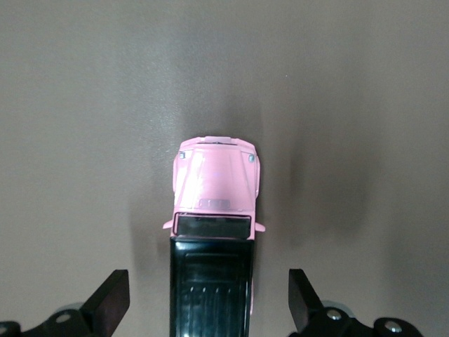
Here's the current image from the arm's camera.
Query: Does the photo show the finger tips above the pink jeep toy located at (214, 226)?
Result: no
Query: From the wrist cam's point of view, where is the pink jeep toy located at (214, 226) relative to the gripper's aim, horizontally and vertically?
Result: 0.4 cm right, then 3.5 cm up
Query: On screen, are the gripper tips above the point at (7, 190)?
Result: no
